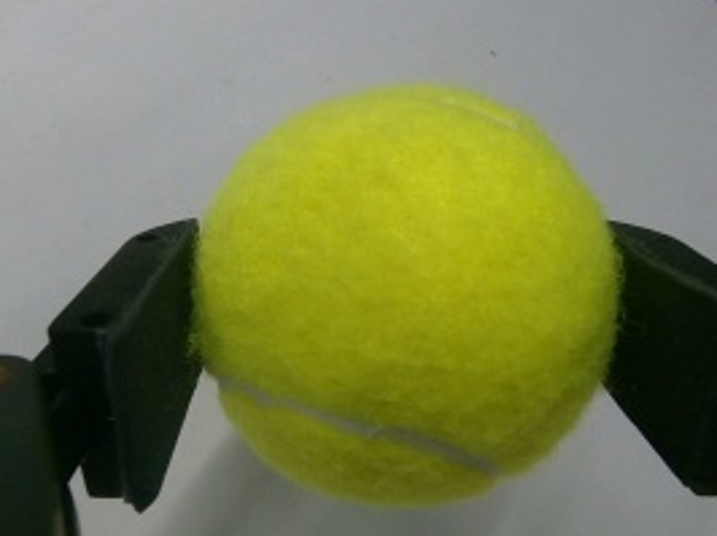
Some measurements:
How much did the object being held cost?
I can't tell from the photo how much it cost.
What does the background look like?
A plain, pale grey surface
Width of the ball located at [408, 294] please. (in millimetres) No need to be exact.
69
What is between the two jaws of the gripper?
A fuzzy yellow tennis ball is between the gripper's two black jaws.
